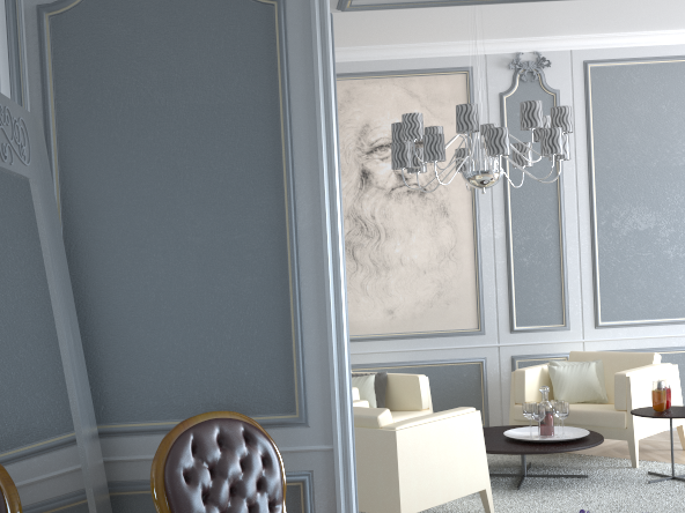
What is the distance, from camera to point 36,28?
133 inches

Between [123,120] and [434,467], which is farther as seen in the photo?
[434,467]

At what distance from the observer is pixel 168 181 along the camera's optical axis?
3395mm

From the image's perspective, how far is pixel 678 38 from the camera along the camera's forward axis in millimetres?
7271

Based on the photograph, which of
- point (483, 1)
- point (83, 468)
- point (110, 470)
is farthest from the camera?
point (483, 1)

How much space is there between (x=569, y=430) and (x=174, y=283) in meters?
3.29

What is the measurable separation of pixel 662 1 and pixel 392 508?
3.66 m

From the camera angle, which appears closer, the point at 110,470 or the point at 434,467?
the point at 110,470

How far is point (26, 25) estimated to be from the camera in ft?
11.0

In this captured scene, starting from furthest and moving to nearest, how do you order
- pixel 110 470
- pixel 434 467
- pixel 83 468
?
1. pixel 434 467
2. pixel 110 470
3. pixel 83 468

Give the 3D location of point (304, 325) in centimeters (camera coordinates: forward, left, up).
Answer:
(342, 13, -23)

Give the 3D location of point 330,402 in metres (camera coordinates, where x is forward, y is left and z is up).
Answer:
(3.43, 0.04, -0.49)

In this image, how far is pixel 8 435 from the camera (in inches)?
90.2

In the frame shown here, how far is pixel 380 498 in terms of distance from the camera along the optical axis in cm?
449

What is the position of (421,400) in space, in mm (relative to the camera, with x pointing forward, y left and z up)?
(6430, -494, -903)

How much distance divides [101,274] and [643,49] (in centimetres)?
505

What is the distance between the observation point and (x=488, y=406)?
7.16 meters

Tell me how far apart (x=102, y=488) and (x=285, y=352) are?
2.43 ft

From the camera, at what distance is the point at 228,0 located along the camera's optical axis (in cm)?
342

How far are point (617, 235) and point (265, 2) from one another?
443 cm

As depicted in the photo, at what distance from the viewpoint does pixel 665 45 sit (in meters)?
7.28

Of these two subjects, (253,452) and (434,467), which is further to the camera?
(434,467)

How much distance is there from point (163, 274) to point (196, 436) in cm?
59
